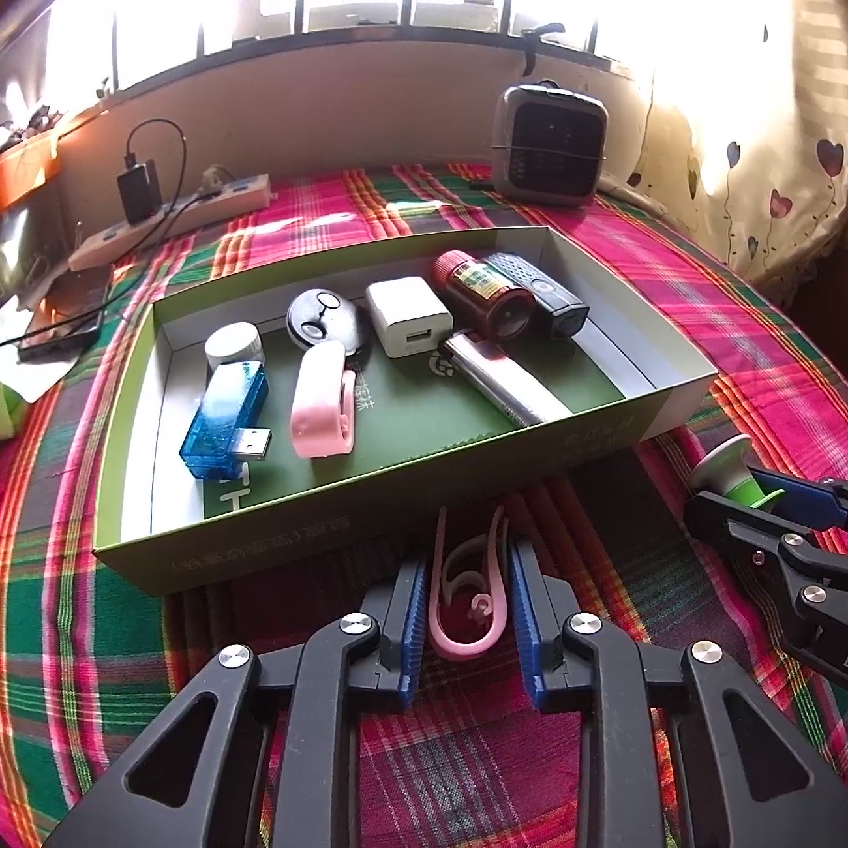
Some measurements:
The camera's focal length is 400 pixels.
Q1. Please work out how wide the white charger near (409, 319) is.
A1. Just about 1.3 in.

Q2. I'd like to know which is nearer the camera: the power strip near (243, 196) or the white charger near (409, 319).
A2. The white charger, by the look of it.

